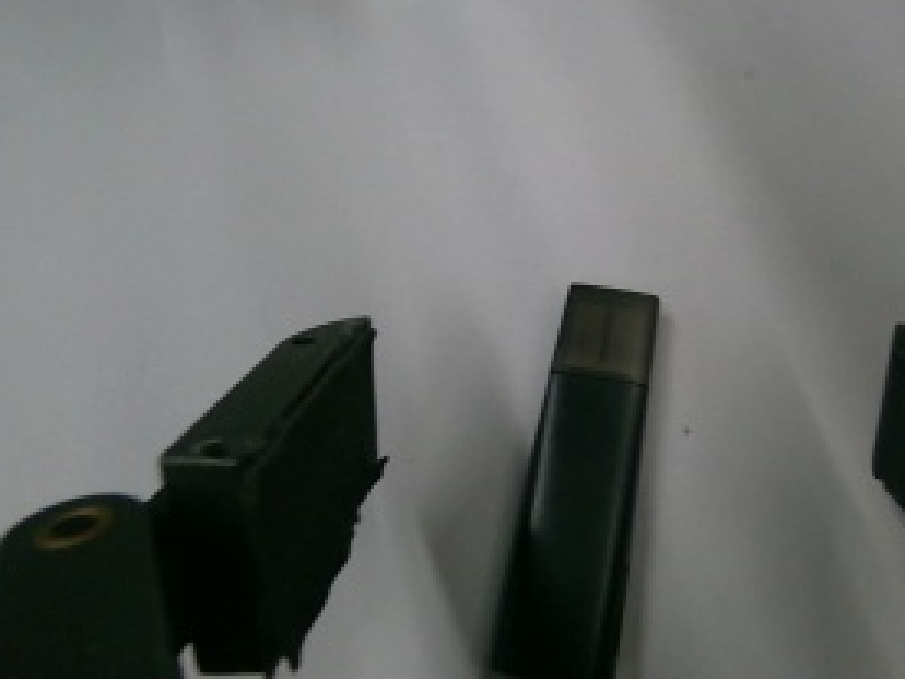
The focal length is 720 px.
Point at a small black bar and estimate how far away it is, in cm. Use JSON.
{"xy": [568, 562], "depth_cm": 10.4}
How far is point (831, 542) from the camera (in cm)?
11.0
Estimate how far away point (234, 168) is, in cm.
14.3
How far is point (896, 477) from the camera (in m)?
0.092
